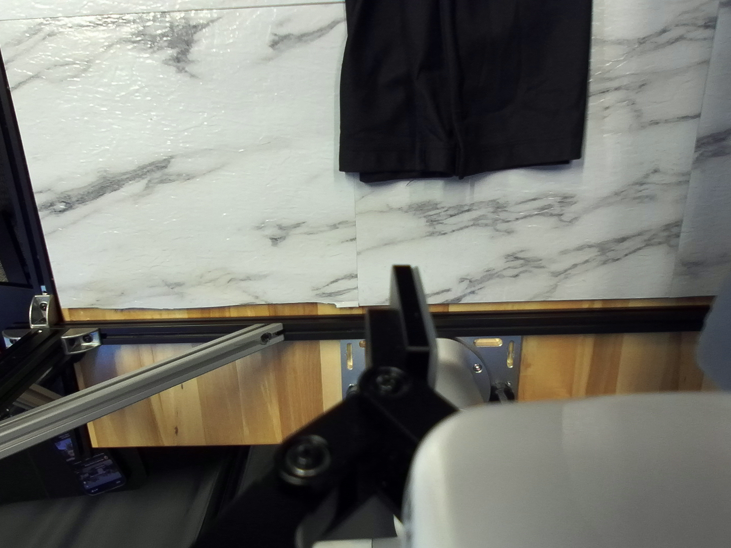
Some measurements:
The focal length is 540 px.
Tell me the distance from the viewpoint to the spot at <678, 321>. Answer in a sentence.

Looking through the camera, the spot at <678, 321> is about 54.3 centimeters away.

How far away from the viewer does the spot at <241, 327> sit? Answer in a sentence.

The spot at <241, 327> sits 54.1 centimeters from the camera.

which one closer to camera, the spot at <711, 421> or the spot at <216, 267>? Answer in a sentence.

Looking at the spot at <711, 421> and the spot at <216, 267>, the camera sits closer to the spot at <711, 421>.

Range to the spot at <473, 348>? Answer in a sentence.

Seen from the camera, the spot at <473, 348> lies at a depth of 55.6 centimeters.

Need depth of the spot at <116, 161> from the camera. Answer in a sentence.

Seen from the camera, the spot at <116, 161> lies at a depth of 48.8 centimeters.

